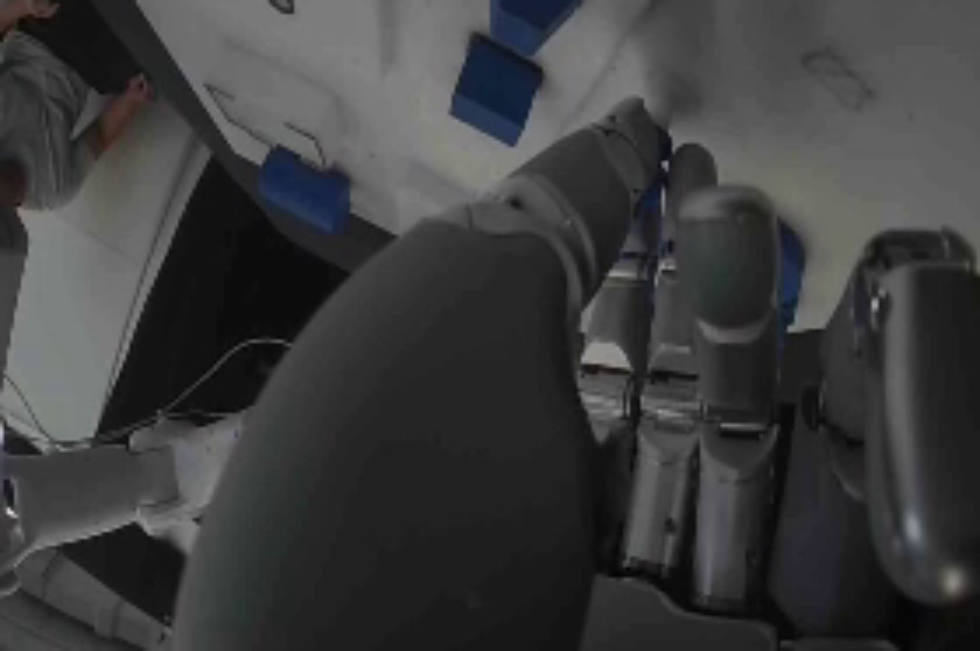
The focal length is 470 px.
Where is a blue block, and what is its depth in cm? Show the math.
Position in the image: (498, 89)
Edge pixels: (463, 74), (528, 107)
Apparent span = sqrt((528 - 463)^2 + (107 - 74)^2) = 73 px
Real span: about 2.0 cm
Distance = focal length * real span / apparent span = 470 * 2.0 / 73 = 12.9 cm
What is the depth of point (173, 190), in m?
1.359
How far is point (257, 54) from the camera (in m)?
0.195
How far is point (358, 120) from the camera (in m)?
0.225
